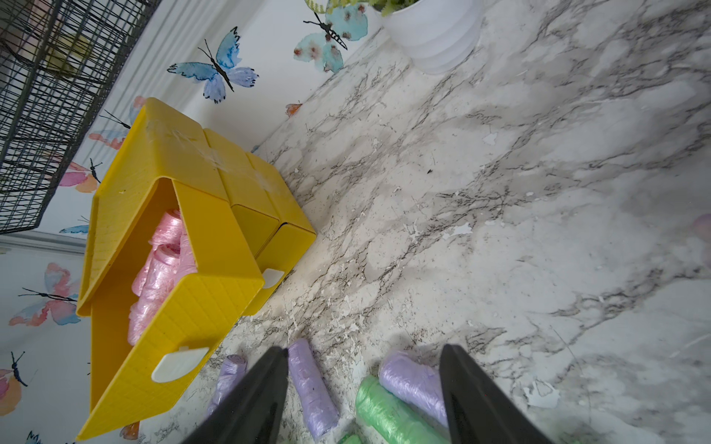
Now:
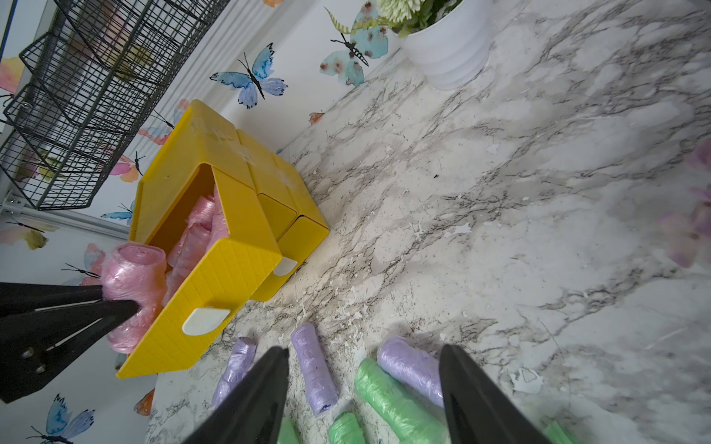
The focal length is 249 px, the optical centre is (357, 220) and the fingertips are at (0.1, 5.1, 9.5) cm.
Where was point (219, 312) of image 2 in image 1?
[195, 353]
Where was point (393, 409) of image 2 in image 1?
[400, 434]
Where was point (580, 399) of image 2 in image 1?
[601, 413]
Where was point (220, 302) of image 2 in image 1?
[196, 340]
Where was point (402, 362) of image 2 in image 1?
[407, 382]
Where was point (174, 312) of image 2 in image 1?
[140, 361]
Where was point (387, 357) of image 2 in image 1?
[390, 377]
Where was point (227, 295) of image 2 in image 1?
[204, 331]
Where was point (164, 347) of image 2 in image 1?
[134, 398]
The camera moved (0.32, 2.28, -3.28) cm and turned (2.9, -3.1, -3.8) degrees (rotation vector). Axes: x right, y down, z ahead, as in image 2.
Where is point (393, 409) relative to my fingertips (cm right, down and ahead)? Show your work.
Same point in image 1: (400, 434)
Lens distortion: small
Corrected for the turn = (400, 434) rotated by (-2.9, 3.1, 3.8) degrees = (401, 462)
Shift in y = 462 - 409 = 53 px
Pixels from centre = 462 - 220 = 242 px
Depth = (focal length * move down - pixels from centre * move ahead) / shift = (249 * 2.28 - 242 * (-3.28)) / 53 = (567.72 - (-793.76)) / 53 = 1361.48 / 53 = 25.7 cm
Right of the camera ≈ 3.7 cm
Down from the camera ≈ 18.2 cm
Offset = (right, down, depth) - fingertips = (3.7, 18.2, 25.7) - (0.1, 5.1, 9.5) = (3.6, 13.1, 16.2) cm
Would closing now pinch that exact spot? no
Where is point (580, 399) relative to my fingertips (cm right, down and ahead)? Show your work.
Same point in image 1: (601, 413)
Lens distortion: small
Corrected for the turn = (601, 413) rotated by (-2.9, 3.1, 3.8) degrees = (626, 464)
Shift in y = 464 - 399 = 65 px
Pixels from centre = 464 - 220 = 244 px
Depth = (focal length * move down - pixels from centre * move ahead) / shift = (249 * 2.28 - 244 * (-3.28)) / 65 = (567.72 - (-800.32)) / 65 = 1368.04 / 65 = 21.0 cm
Right of the camera ≈ 18.9 cm
Down from the camera ≈ 14.1 cm
Offset = (right, down, depth) - fingertips = (18.9, 14.1, 21.0) - (0.1, 5.1, 9.5) = (18.8, 9.0, 11.5) cm
Would closing now pinch that exact spot? no
